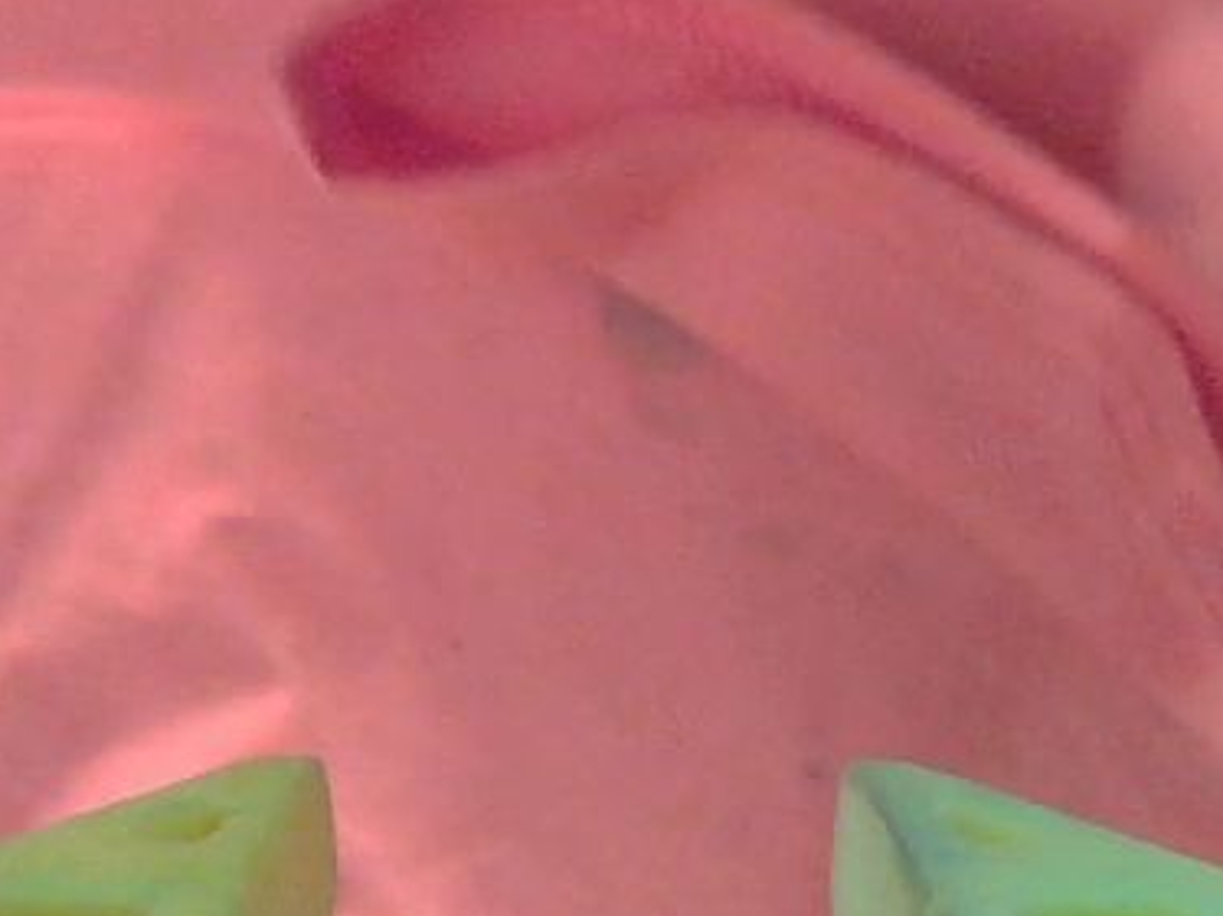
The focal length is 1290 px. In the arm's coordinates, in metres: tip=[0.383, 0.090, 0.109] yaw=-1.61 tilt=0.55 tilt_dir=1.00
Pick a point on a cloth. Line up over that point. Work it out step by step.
Cloth: pixel (606, 525)
Where the gripper would land: (911, 480)
Gap right in the image ≈ -0.047 m
Gap up in the image ≈ -0.014 m
Image right, in the arm's axes = (cos(yaw), sin(yaw)) = (cos(-1.61), sin(-1.61)) = (-0.039, -0.999)
Image up, in the arm's axes = (-sin(yaw), cos(yaw)) = (0.999, -0.039)
Move = gap right * image right + gap up * image up = -0.047 * (-0.039, -0.999) + (-0.014) * (0.999, -0.039) = (-0.012, 0.047) m
Goal = tip + move = (0.383, 0.090) + (-0.012, 0.047) = (0.371, 0.137) m
Length of the move = sqrt((-0.012)^2 + 0.047^2) = 0.049 m
Lined up already (within 0.02 m)? 0.049 >= 0.02, so no
